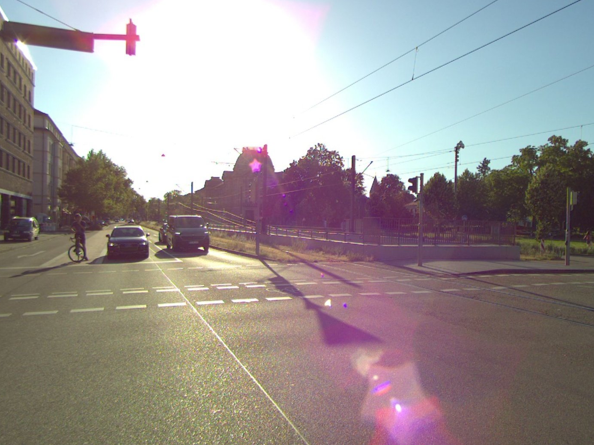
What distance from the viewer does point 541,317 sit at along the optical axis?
7.12 meters

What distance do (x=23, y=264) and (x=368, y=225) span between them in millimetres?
13712

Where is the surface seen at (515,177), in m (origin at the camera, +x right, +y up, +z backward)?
(40.67, 7.98, -78.38)

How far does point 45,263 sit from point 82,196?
6015cm

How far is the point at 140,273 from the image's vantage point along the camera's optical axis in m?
12.4

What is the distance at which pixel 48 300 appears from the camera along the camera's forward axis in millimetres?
8164

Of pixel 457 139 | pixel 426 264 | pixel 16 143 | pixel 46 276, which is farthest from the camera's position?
pixel 457 139

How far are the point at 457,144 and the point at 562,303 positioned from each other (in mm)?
51204

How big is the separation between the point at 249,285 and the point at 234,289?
473 mm

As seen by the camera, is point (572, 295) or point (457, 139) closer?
point (572, 295)

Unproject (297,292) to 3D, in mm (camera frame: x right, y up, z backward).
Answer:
(3, -1455, -9056)

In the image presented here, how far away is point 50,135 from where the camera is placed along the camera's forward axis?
7135 cm

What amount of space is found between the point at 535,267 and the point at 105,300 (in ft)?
45.6

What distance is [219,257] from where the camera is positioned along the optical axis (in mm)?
17569

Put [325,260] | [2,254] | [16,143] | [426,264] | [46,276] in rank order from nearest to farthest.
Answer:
1. [46,276]
2. [426,264]
3. [325,260]
4. [2,254]
5. [16,143]

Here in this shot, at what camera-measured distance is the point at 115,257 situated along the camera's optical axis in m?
18.3

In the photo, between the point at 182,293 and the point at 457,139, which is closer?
the point at 182,293

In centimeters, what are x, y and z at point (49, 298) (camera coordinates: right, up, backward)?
(-497, -146, -848)

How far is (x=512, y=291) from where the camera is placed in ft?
31.9

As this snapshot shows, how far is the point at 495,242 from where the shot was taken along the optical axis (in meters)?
20.5

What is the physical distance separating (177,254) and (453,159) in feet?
151

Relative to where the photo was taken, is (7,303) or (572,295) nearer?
(7,303)

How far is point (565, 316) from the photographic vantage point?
23.7 ft
